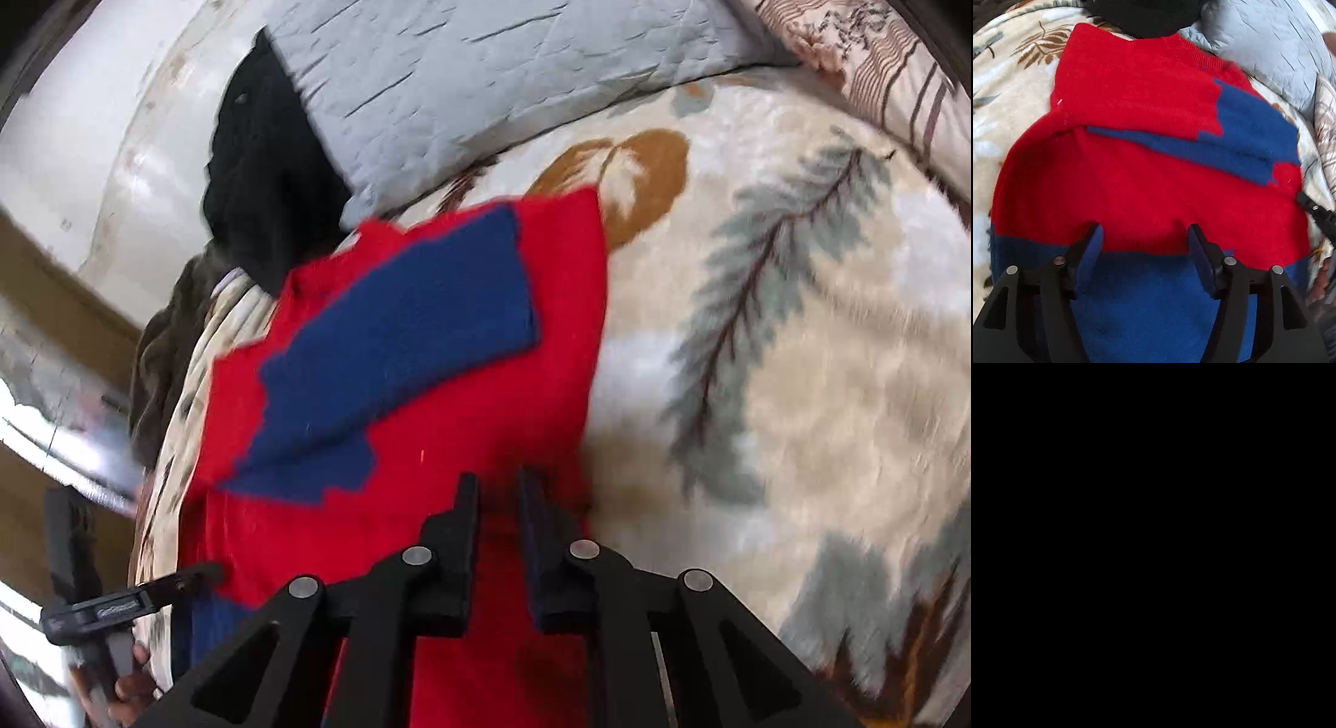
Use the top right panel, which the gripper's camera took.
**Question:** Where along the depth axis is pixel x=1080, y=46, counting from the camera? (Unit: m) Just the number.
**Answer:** 0.149

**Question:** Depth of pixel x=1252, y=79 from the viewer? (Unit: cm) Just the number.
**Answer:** 30.3

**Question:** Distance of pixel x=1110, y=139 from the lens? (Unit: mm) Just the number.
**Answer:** 130

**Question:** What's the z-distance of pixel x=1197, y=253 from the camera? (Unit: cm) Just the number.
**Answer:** 9.3

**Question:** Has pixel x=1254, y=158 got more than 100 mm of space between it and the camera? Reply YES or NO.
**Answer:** YES.

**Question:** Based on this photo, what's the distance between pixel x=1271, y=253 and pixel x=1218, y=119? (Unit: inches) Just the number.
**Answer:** 6.3

